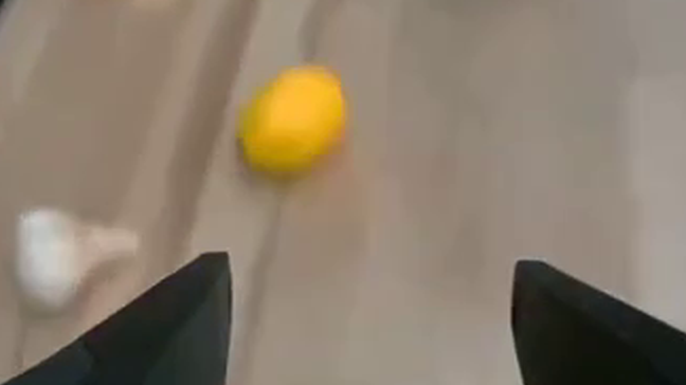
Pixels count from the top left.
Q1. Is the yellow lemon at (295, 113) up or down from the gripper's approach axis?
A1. Down.

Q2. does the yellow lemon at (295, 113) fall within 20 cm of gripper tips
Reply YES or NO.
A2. NO.

